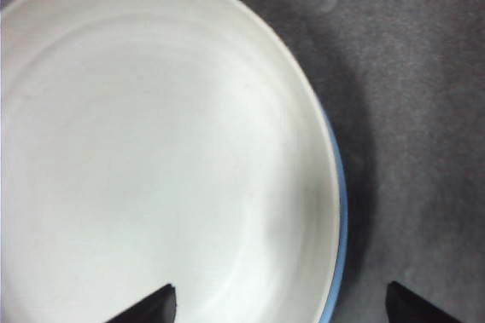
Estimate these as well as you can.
Question: What's the depth to the blue plate at (x=341, y=222) in cm? Format: JSON
Answer: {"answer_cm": 15.1}

Question: What's the depth to the white plate at (x=154, y=188) in cm? Format: JSON
Answer: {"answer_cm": 19.5}

Question: Which way should you move, and how far in each direction, so you point directly at the blue plate at (x=341, y=222) in cm? Format: JSON Count right and up as positive.
Answer: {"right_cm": 2.3, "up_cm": 1.1}

Question: Lining up with the white plate at (x=154, y=188) — what's the left/right and up/down move for the gripper in cm? Format: JSON Count right and up as positive.
Answer: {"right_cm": -6.4, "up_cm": 0.8}

